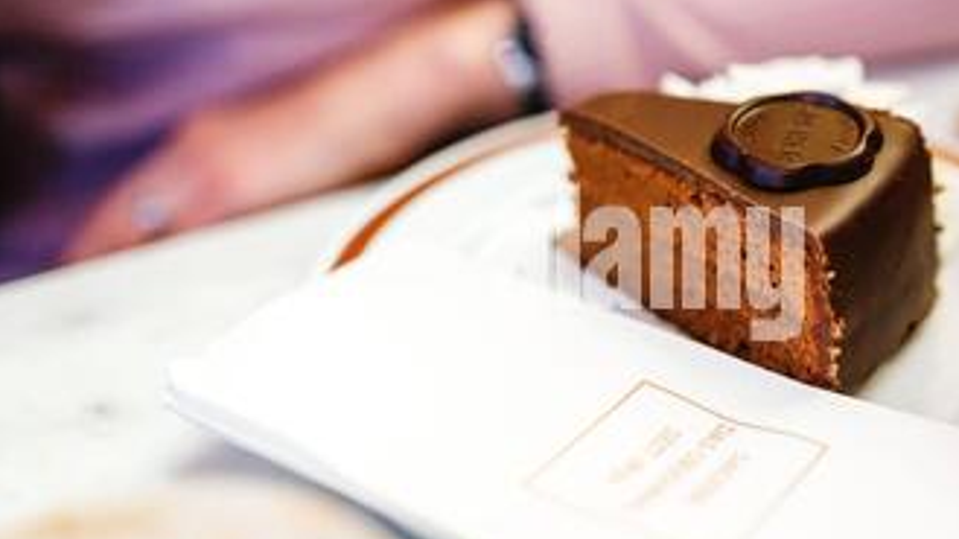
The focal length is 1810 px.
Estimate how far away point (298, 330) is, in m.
0.384
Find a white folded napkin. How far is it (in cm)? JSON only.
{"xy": [625, 467], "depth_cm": 35.3}
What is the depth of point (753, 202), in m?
0.394
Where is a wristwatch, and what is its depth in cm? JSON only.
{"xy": [523, 68], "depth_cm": 55.5}
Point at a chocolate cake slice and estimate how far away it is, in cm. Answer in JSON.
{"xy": [776, 205], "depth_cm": 39.2}
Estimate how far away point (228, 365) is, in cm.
37.1
